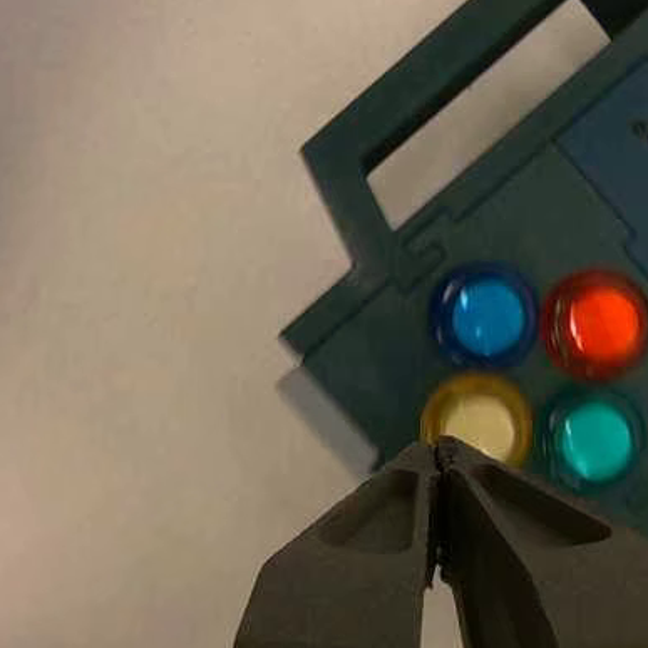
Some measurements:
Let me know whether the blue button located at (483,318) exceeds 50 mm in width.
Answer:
no
